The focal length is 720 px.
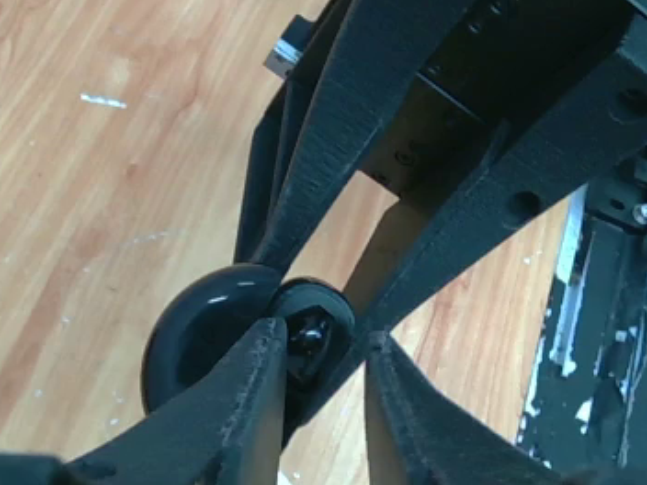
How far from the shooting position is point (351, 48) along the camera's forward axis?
15.0 centimetres

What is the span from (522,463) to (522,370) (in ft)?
1.187

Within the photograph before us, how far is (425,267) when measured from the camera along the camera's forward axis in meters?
0.169

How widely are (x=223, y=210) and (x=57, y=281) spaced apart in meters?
0.099

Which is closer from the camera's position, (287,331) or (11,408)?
(287,331)

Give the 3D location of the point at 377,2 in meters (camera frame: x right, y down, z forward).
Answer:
(0.011, -0.048, 0.144)

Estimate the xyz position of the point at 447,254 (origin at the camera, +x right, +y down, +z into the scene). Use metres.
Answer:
(0.029, 0.003, 0.168)

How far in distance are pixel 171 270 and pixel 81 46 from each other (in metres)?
0.152

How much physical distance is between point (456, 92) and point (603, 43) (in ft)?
0.132

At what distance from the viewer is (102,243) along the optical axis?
393 mm

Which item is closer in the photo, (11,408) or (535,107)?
(535,107)

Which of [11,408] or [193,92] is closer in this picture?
[11,408]

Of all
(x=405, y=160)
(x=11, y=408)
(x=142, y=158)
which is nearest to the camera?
(x=405, y=160)

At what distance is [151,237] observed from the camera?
401 millimetres

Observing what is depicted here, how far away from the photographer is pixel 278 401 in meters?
0.142

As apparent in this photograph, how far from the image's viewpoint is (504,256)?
1.467 feet

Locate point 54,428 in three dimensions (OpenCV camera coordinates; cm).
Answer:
(-13.4, 9.3, 35.5)

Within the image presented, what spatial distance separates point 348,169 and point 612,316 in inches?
13.39

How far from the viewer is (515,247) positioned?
0.451 meters

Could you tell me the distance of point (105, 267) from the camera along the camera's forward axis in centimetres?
38.9

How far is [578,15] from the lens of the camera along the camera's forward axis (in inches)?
5.71

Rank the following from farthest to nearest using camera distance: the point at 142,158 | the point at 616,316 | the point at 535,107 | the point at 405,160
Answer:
the point at 616,316 → the point at 142,158 → the point at 405,160 → the point at 535,107

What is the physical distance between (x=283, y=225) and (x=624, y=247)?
365 millimetres
